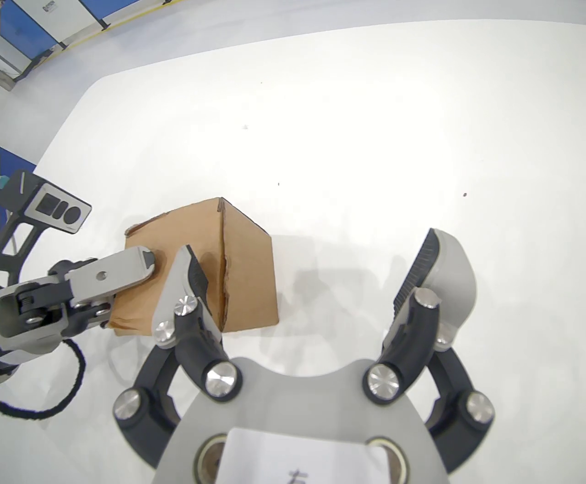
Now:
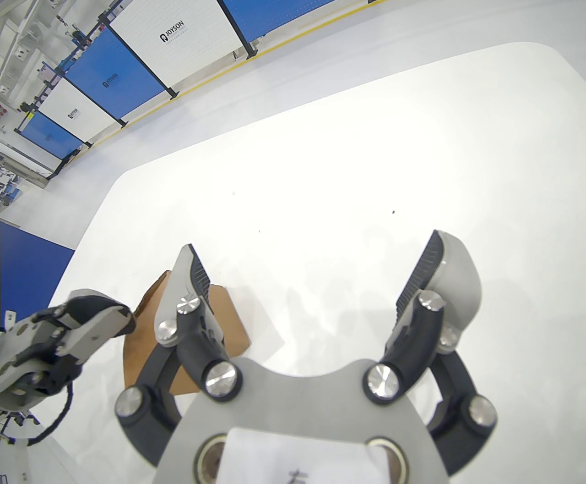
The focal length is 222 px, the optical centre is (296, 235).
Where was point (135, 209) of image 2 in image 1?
[112, 125]
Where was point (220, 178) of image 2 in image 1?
[230, 103]
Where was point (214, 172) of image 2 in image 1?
[221, 93]
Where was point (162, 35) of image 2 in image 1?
out of view
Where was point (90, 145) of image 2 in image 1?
[65, 47]
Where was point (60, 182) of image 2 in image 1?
[28, 85]
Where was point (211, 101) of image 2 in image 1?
[213, 13]
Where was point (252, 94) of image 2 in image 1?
[264, 14]
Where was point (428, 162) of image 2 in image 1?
[518, 136]
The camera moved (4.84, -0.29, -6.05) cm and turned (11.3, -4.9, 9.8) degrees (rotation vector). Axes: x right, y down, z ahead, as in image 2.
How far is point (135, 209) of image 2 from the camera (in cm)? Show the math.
Match in image 1: (112, 125)
Lens distortion: too large to triangulate
Depth ≈ 49.6 cm
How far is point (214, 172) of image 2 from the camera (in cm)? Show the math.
Match in image 1: (221, 93)
Lens distortion: small
With the camera's turn undone = (221, 93) rotated by (-11.3, 4.9, -9.8) degrees = (230, 162)
Disparity in x = 230 − 214 = 16 px
Pixels from centre = 230 − 296 = -66 px
Depth = (focal length × move right − pixels from centre × move ahead) / disparity = (222 × 4.84 − (-66) × (-6.05)) / 16 = (1074.48 − 399.3) / 16 = 675.18 / 16 = 42.2 cm
